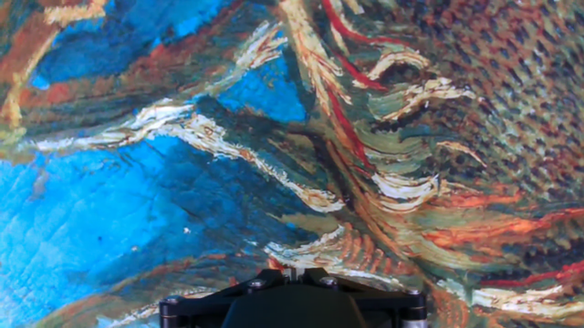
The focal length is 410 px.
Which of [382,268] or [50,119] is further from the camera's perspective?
[382,268]

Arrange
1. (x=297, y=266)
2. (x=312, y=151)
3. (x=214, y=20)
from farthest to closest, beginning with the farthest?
(x=297, y=266), (x=312, y=151), (x=214, y=20)

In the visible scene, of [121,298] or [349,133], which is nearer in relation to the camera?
[349,133]

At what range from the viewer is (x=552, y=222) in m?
0.28

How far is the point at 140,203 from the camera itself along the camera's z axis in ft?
0.86

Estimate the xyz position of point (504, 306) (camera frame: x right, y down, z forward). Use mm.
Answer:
(147, 96, 291)

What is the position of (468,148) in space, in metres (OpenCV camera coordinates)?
(0.110, -0.014, 0.263)

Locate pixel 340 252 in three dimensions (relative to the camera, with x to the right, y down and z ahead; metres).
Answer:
(0.031, 0.056, 0.278)

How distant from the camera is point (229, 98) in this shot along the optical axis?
0.819ft

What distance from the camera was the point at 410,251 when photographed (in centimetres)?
27.6

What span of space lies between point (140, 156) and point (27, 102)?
0.07 m

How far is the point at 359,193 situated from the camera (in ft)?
0.87

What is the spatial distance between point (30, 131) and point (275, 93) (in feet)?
0.49

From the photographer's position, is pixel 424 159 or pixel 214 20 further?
pixel 424 159

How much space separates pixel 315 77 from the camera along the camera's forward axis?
9.77 inches

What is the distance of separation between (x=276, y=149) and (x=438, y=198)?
110 mm

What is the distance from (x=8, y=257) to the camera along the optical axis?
0.885 feet

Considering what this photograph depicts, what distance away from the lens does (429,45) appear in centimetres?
24.6

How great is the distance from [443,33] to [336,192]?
116 mm

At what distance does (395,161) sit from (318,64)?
0.08 meters

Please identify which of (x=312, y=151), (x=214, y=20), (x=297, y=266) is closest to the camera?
(x=214, y=20)

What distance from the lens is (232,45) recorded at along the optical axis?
24.3 cm

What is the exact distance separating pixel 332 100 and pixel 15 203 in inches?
8.27
